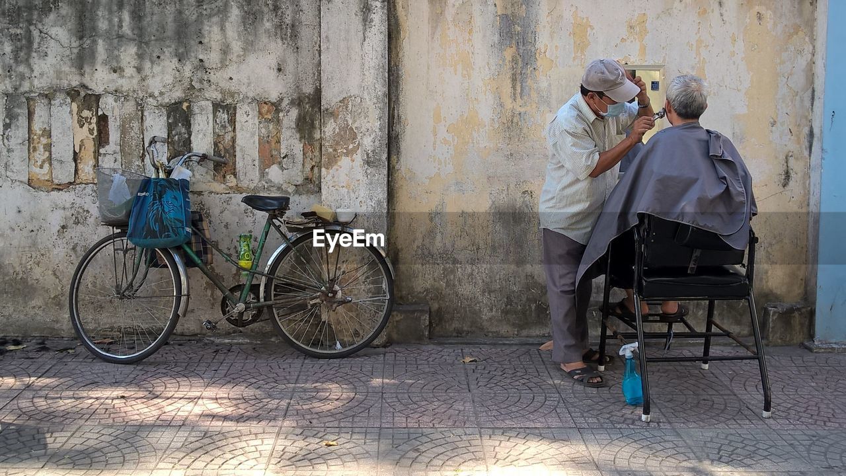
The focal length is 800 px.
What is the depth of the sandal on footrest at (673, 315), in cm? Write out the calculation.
Edges: (660, 320), (687, 308)
True size ≈ 18.3 cm
Size in pixels = sqrt((687 - 660)^2 + (320 - 308)^2) = 30 px
Depth = focal length * true size / size in pixels = 800 * 18.3 / 30 = 488.0 cm
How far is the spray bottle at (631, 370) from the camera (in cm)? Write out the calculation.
Edges: (627, 343), (634, 406)
True size ≈ 34.1 cm
Size in pixels = sqrt((634 - 627)^2 + (406 - 343)^2) = 63 px
Depth = focal length * true size / size in pixels = 800 * 34.1 / 63 = 433.0 cm
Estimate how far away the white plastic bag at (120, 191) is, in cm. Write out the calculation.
Edges: (117, 173), (117, 205)
True size ≈ 20.0 cm
Size in pixels = 205 - 173 = 32 px
Depth = focal length * true size / size in pixels = 800 * 20.0 / 32 = 500.0 cm
